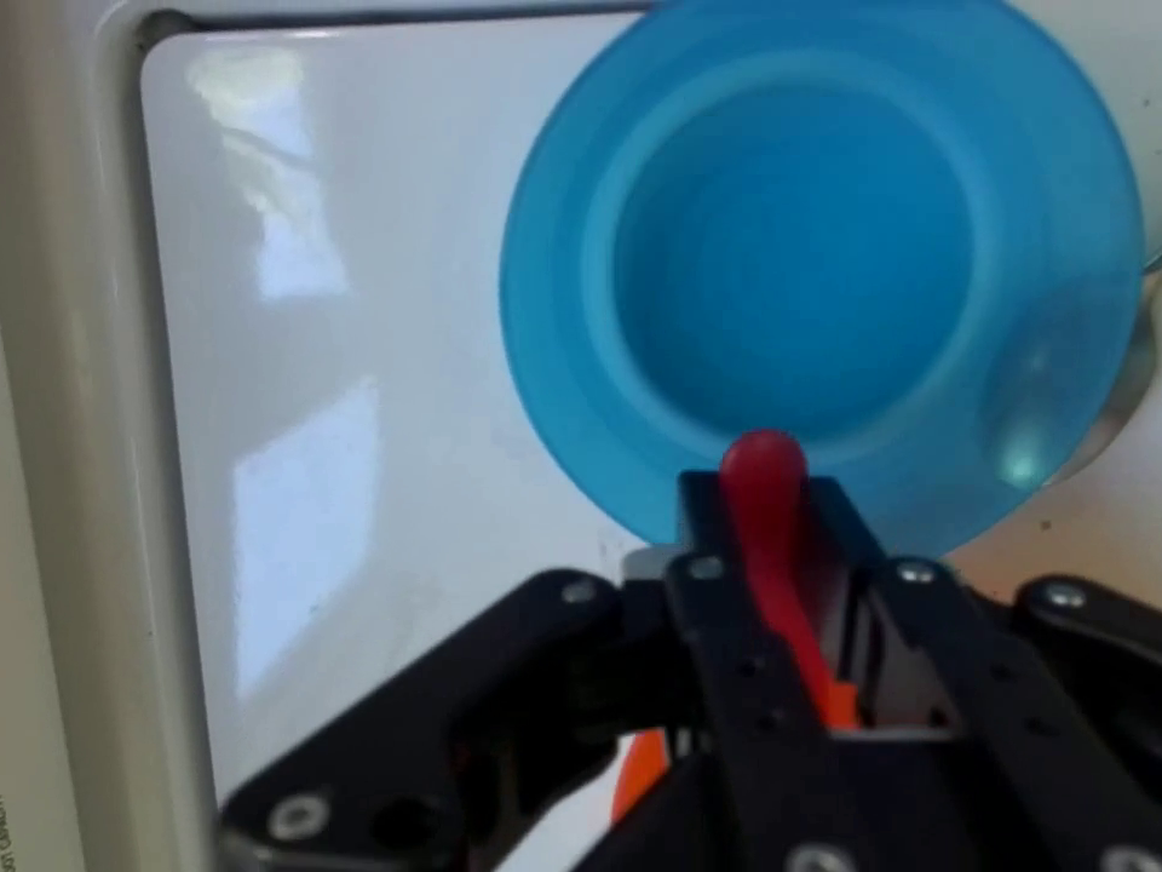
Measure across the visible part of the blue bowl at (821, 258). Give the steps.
Physical size ≈ 13.0 cm
Opposite edges: (501, 277), (1139, 277)
Size in the image = 1139 - 501 = 638 px
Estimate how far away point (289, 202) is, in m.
0.227
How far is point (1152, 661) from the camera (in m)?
0.106
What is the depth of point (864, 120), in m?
0.198
